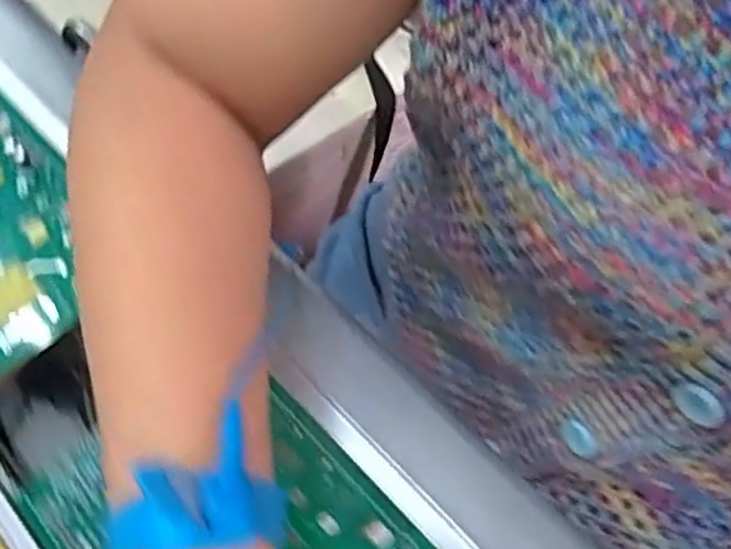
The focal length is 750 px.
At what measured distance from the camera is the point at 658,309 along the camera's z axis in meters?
0.247

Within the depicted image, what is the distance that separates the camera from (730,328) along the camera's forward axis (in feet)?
0.808

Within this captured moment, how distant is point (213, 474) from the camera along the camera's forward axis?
0.736ft

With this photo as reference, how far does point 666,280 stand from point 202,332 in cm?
15.2

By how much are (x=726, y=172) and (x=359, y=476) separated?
0.638 ft

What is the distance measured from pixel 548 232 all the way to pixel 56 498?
0.791 feet

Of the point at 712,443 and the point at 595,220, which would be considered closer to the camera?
the point at 595,220

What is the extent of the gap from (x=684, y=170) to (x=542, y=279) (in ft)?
0.223

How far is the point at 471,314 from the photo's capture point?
361 mm

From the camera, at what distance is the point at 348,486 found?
13.03 inches

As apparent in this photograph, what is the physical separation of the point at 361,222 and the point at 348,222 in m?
0.014

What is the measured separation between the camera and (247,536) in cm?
22.0

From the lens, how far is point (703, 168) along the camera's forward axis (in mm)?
223

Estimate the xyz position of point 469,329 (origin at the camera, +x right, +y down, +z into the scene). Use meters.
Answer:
(0.048, 0.027, 0.364)

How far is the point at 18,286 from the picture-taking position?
386 millimetres

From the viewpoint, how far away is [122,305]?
0.255 m

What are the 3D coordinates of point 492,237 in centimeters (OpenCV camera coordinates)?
(4.9, -1.4, 29.9)

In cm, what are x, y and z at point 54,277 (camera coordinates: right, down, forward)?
(-16.5, 0.2, 38.7)

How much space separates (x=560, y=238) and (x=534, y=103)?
0.149ft
